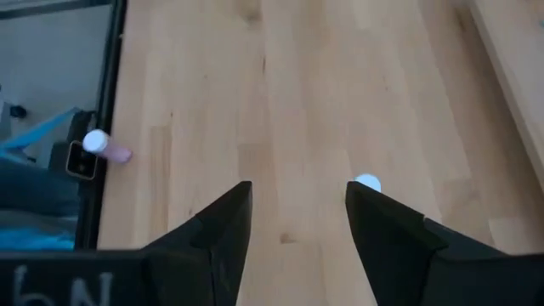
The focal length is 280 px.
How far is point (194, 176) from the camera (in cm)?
36.6
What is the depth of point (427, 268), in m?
0.06
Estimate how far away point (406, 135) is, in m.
0.35
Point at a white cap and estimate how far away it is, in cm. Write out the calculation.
Pixel: (95, 140)
Opposite edges: (83, 141), (107, 141)
Size in the image = 107 - 83 = 24 px
Actual size ≈ 2.8 cm
Distance = focal length * actual size / size in the image = 280 * 2.8 / 24 = 32.7 cm
